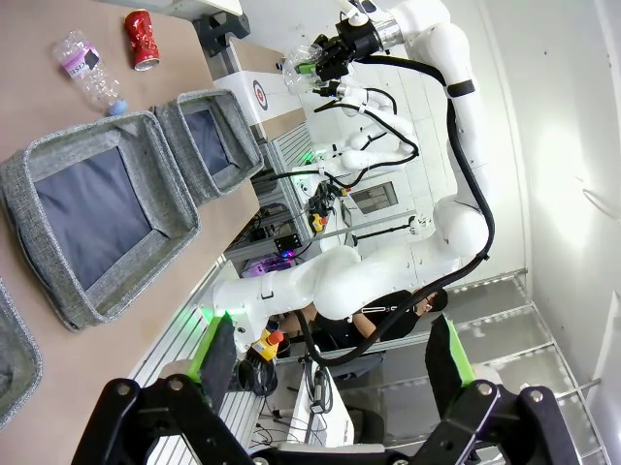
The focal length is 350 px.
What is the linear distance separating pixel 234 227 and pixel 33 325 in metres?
0.580

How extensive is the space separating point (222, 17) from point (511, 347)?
11.639 ft

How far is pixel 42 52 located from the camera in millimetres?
351

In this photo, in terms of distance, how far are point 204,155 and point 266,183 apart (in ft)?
4.004

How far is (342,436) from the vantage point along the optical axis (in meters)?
1.299

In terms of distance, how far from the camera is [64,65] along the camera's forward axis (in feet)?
1.250

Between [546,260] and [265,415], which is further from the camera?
[546,260]

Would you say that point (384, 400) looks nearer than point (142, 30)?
No

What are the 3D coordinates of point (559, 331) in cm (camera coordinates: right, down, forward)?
(250.0, 96.8, 290.4)

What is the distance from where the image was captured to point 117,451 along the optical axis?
7.1cm

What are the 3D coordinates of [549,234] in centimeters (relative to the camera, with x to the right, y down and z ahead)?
(226.8, -2.3, 288.4)

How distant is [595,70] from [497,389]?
259.1 cm

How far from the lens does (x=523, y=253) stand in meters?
3.541

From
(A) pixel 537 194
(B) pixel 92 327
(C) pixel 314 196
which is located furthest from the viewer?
(A) pixel 537 194

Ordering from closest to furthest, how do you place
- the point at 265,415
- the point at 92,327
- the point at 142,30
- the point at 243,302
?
1. the point at 92,327
2. the point at 142,30
3. the point at 243,302
4. the point at 265,415

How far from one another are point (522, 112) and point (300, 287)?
3.080 metres

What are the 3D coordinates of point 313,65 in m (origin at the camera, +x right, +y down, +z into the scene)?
(-0.002, -0.351, 0.662)

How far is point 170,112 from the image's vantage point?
1.948 ft

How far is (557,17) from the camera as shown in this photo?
5.657 feet

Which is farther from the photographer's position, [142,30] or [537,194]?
[537,194]

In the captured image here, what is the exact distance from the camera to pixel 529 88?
8.317 feet

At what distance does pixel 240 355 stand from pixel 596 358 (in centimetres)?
304.3

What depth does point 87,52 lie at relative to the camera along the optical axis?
0.386 m
